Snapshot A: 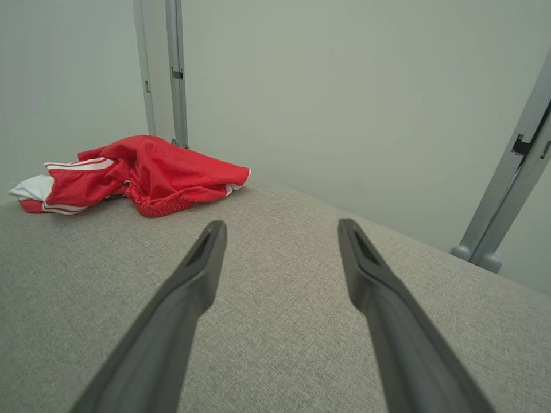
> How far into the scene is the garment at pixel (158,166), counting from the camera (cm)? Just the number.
37.9
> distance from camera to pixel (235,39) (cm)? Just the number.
74.7
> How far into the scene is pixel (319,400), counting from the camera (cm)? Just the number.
19.5
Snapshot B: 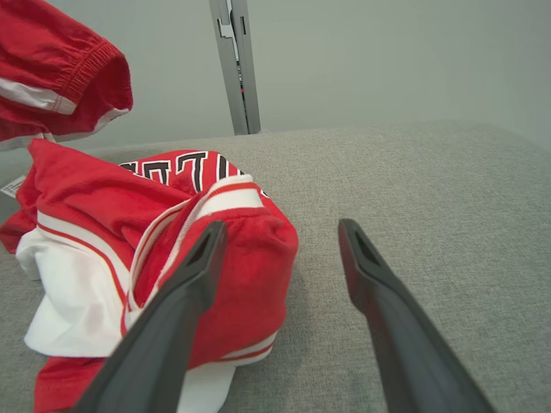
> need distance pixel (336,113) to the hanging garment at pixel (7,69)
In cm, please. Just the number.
63.3
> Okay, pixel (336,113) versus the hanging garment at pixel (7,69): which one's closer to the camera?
hanging garment at pixel (7,69)
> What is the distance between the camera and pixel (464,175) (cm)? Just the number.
29.6
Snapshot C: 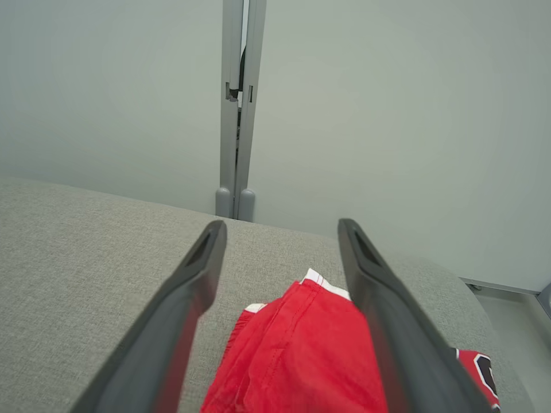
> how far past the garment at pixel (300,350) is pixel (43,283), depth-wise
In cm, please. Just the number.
9.0
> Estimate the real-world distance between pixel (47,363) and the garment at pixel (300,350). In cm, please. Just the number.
21.7
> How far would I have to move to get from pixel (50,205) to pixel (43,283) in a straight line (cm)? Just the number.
15.0
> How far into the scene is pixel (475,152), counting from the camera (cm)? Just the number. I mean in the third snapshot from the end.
55.0
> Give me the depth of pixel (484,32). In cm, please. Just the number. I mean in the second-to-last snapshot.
59.7
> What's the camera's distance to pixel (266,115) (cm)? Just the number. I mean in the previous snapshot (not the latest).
71.0
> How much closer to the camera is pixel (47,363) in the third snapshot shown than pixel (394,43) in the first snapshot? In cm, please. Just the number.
32.7
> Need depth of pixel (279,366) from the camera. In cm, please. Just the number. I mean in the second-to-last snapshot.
16.1
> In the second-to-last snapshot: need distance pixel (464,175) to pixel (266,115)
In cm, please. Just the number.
50.9
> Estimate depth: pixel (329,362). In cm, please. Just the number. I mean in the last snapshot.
19.8
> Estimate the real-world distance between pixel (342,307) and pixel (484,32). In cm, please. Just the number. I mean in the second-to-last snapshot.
73.2
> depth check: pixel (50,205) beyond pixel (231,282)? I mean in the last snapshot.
yes
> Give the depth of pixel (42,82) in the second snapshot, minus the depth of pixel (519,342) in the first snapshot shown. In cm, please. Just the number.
-3.8
